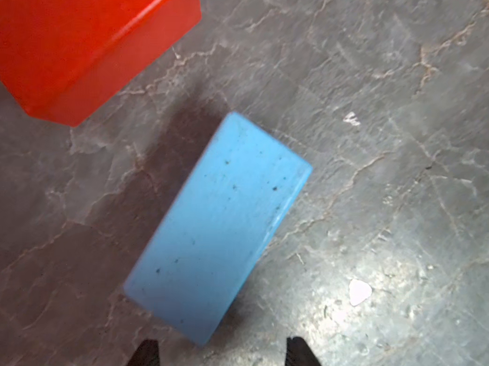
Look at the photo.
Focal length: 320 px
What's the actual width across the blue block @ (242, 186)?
3 cm
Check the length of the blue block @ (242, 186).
6 cm
